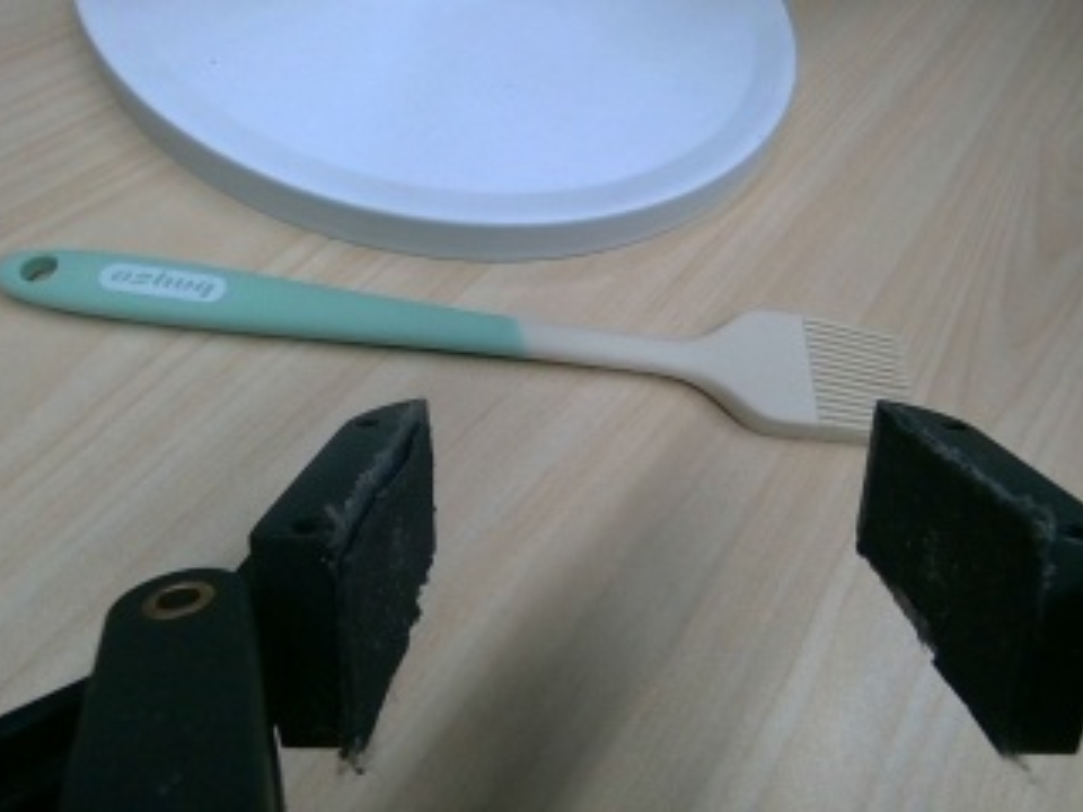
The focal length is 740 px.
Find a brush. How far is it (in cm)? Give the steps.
Location: (797, 373)
Opposite edges: (35, 250), (900, 394)
Apparent span = √((900 − 35)² + (394 − 250)²) = 877 px
Actual span ≈ 19.5 cm
Distance from the camera = focal length × actual span ÷ apparent span = 740 × 19.5 ÷ 877 = 16.5 cm
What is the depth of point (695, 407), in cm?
17.0
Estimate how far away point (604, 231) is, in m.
0.185
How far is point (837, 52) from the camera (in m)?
0.260
